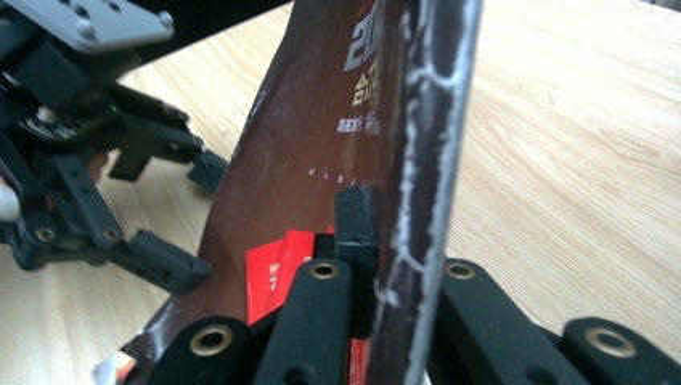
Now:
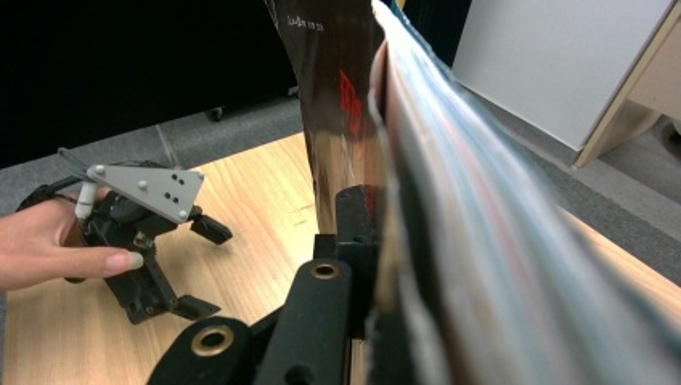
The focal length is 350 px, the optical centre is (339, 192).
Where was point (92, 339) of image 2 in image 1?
hidden
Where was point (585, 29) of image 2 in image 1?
out of view
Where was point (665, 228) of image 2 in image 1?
out of view
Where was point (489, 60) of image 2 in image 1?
out of view
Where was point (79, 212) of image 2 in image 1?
out of view
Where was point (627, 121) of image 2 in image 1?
out of view
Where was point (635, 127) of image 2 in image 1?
out of view
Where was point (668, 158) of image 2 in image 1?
out of view
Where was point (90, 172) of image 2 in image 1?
out of view
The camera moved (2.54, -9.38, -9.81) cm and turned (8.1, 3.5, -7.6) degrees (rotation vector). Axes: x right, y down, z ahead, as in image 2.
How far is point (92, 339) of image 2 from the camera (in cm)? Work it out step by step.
In image 1: hidden, so can't triangulate
Estimated depth ≈ 32.1 cm
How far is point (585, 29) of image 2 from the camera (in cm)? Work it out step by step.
In image 1: out of view, so can't triangulate
Estimated depth ≈ 121.7 cm
